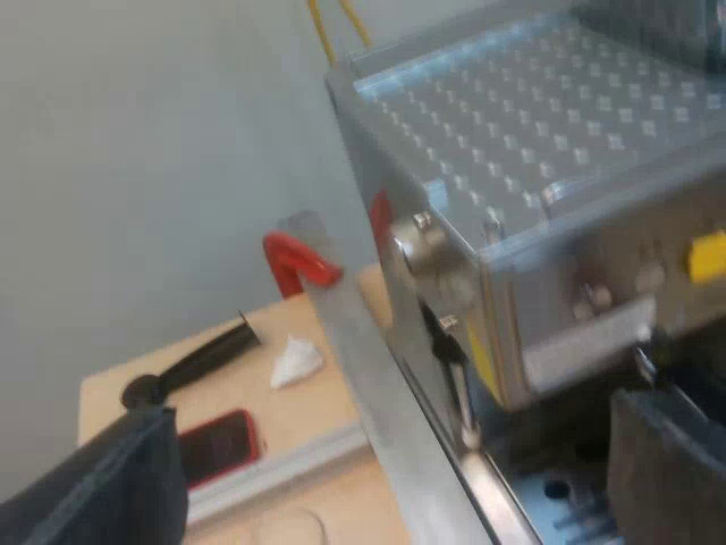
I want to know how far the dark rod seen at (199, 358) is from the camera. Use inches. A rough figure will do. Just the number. 29
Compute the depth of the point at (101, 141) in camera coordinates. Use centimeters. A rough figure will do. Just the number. 86
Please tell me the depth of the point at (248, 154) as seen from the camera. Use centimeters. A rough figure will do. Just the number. 93
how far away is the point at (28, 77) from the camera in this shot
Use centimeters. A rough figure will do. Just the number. 80
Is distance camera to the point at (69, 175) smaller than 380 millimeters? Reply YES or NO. NO.
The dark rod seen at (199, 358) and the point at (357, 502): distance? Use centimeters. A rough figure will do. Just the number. 25
